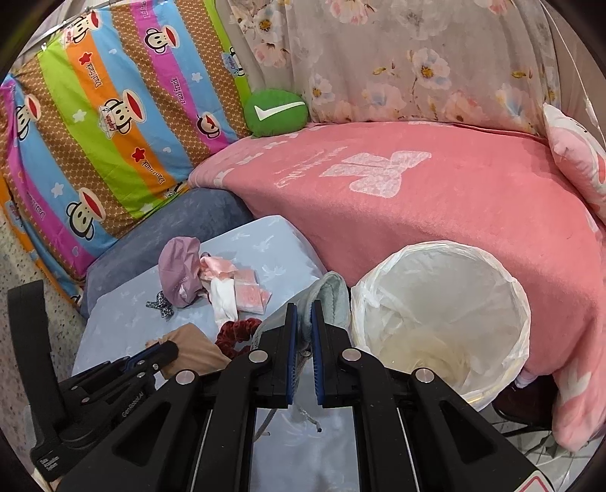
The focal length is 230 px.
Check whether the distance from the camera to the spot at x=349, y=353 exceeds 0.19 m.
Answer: No.
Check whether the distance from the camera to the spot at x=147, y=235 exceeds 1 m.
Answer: No.
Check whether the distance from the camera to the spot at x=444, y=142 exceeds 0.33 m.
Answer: Yes.
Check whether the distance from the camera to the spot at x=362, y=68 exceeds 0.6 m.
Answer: Yes.
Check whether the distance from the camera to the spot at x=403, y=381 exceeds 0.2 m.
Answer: No.
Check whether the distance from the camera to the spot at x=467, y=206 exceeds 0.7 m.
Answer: No.
